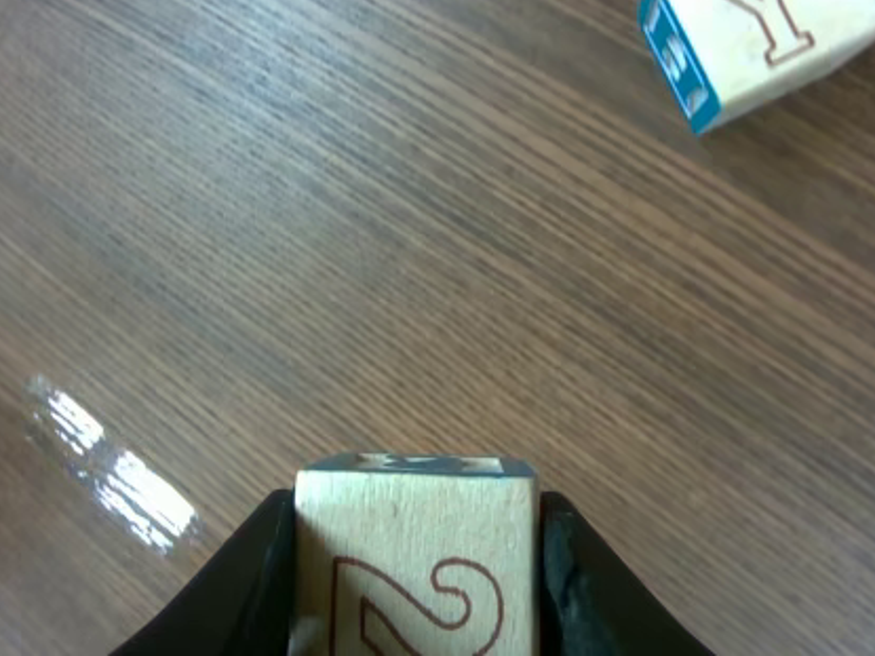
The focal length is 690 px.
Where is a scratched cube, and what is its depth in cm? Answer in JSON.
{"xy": [414, 522], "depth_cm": 8.2}
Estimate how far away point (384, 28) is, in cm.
16.6
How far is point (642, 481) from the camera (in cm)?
15.2
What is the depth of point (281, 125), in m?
0.172
